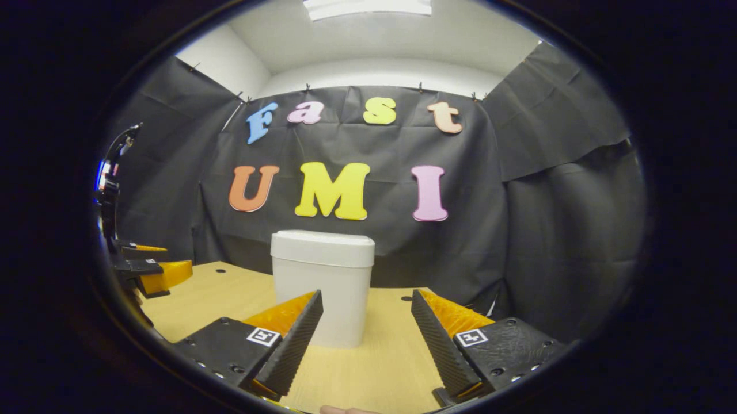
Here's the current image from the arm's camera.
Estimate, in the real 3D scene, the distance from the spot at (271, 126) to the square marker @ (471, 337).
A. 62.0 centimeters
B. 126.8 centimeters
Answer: B
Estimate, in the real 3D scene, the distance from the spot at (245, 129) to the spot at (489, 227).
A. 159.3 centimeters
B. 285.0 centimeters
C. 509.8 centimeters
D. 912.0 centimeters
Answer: A
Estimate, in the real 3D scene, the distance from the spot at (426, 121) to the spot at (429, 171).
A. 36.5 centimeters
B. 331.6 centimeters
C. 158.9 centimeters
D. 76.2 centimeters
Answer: A
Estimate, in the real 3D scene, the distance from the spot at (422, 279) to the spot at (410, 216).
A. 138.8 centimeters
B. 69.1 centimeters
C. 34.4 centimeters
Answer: C
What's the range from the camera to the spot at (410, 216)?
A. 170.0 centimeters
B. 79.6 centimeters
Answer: B
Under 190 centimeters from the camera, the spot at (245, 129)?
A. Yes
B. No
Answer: A
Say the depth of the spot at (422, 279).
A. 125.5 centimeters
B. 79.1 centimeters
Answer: B
